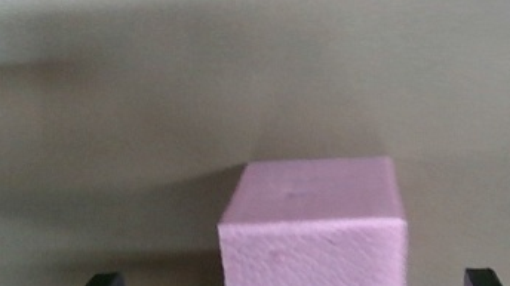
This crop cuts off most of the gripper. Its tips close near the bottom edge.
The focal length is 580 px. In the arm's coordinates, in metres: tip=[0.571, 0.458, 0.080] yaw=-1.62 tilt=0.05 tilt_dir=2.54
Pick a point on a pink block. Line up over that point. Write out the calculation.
Pink block: pixel (312, 231)
Where the gripper would land: (299, 259)
Gap right in the image ≈ 0.005 m
Gap up in the image ≈ 0.008 m
Image right, in the arm's axes = (cos(yaw), sin(yaw)) = (cos(-1.62), sin(-1.62)) = (-0.049, -0.999)
Image up, in the arm's axes = (-sin(yaw), cos(yaw)) = (0.999, -0.049)
Move = gap right × image right + gap up × image up = 0.005 × (-0.049, -0.999) + 0.008 × (0.999, -0.049) = (0.008, -0.005) m
Target = tip + move = (0.571, 0.458) + (0.008, -0.005) = (0.579, 0.453) m
Distance to move = √(0.008² + (-0.005)²) = 0.009 m
Lined up before the move (within 0.02 m)? 0.009 < 0.02, so yes
